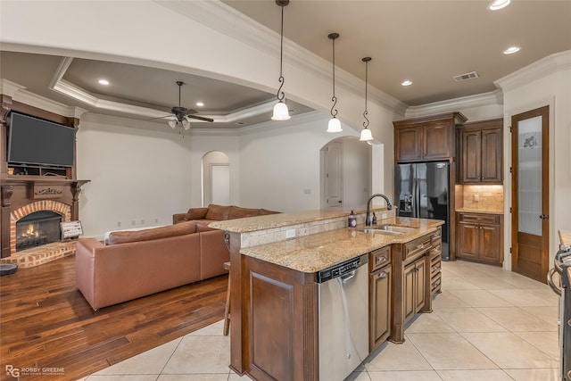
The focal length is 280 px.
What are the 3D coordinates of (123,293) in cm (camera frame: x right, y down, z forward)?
(-184, 117, 319)

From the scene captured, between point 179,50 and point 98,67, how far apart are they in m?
2.76

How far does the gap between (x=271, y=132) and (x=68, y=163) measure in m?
4.50

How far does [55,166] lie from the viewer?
5.61 meters

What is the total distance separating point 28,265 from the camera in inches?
178

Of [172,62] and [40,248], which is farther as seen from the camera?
[40,248]

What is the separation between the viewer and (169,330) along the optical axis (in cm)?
266

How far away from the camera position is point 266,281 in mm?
1842

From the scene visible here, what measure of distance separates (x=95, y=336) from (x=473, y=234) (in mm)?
5505

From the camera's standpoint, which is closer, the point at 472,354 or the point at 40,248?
the point at 472,354

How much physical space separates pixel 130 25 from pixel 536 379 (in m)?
3.86

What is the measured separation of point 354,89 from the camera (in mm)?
4367

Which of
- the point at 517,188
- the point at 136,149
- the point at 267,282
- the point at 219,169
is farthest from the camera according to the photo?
the point at 219,169

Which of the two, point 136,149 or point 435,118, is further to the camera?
point 136,149

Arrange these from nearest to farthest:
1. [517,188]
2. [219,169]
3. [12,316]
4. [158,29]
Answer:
[158,29]
[12,316]
[517,188]
[219,169]

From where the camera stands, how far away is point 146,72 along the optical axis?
4387mm

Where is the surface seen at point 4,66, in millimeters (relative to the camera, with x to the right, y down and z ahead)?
(-3850, -1696, 3836)

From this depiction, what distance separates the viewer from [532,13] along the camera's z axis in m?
2.70

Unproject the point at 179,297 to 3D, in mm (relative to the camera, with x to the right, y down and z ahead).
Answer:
(-1289, 1306, 3420)

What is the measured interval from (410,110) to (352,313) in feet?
16.9

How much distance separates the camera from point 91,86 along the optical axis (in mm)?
5090

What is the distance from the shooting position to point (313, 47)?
3.26m

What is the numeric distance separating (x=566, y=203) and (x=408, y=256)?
9.18 ft
